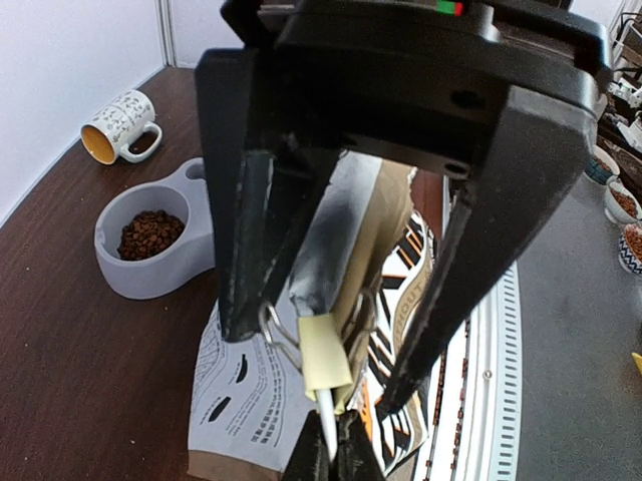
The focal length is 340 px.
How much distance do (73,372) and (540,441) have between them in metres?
0.56

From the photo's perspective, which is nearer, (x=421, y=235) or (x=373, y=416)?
(x=373, y=416)

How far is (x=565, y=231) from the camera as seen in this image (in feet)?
1.74

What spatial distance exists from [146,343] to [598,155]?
3.229 ft

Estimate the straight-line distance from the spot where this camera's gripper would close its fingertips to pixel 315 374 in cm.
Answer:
2.4

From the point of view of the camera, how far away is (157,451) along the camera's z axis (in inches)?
10.73

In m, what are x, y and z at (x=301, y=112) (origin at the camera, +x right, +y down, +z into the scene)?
(-0.008, -0.039, 0.090)

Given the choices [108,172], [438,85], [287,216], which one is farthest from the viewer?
[108,172]

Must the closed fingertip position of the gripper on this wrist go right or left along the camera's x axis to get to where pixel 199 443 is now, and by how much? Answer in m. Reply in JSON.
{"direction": "left", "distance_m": 0.060}

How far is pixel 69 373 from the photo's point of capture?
29.7 cm

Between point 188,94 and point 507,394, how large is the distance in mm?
791

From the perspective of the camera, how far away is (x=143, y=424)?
11.23 inches

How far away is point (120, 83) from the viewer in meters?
0.62

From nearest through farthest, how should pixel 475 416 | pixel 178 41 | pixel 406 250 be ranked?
pixel 406 250 → pixel 475 416 → pixel 178 41

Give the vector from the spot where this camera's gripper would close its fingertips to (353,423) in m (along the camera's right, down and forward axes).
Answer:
(0.005, -0.008, -0.012)

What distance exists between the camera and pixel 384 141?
0.10 meters

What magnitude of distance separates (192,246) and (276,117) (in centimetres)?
32.3

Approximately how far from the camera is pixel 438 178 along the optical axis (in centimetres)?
56.3

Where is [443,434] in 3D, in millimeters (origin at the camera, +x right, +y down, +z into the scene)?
(125, 201, 320)

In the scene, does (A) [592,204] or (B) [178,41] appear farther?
(B) [178,41]

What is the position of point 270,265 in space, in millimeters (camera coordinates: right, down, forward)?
(-18, 4, 102)

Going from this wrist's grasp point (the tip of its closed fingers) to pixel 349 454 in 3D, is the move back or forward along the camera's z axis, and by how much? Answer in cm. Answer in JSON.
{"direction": "back", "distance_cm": 2.5}

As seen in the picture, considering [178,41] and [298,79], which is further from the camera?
[178,41]

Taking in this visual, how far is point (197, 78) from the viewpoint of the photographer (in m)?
0.07

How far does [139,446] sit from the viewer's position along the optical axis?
0.27 m

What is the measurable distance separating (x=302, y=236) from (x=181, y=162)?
0.48 metres

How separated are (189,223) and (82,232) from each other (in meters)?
0.20
